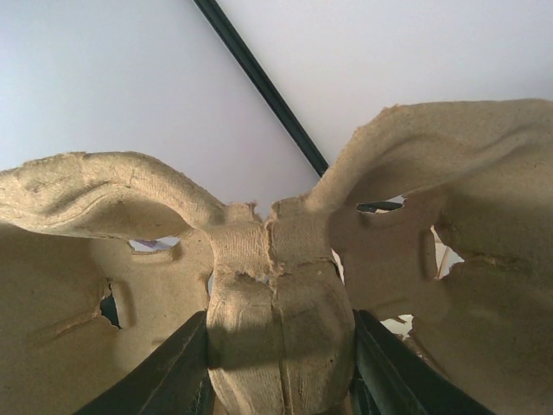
pixel [367, 73] to pixel [301, 22] dist (m) ... 0.157
pixel [380, 63] to pixel [256, 77] dist (m) ... 0.352
pixel [19, 179] to pixel [297, 256] dist (m) ... 0.065
farther from camera (pixel [19, 179] vs pixel [256, 77]) ... pixel [256, 77]
